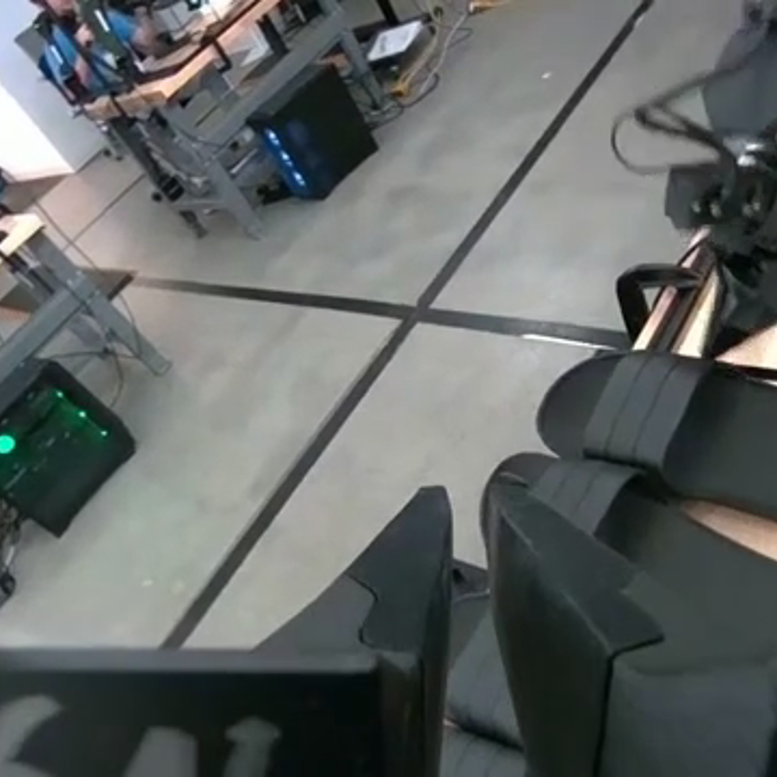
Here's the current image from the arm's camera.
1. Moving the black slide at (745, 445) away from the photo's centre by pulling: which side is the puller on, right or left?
Right
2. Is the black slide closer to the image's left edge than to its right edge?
No
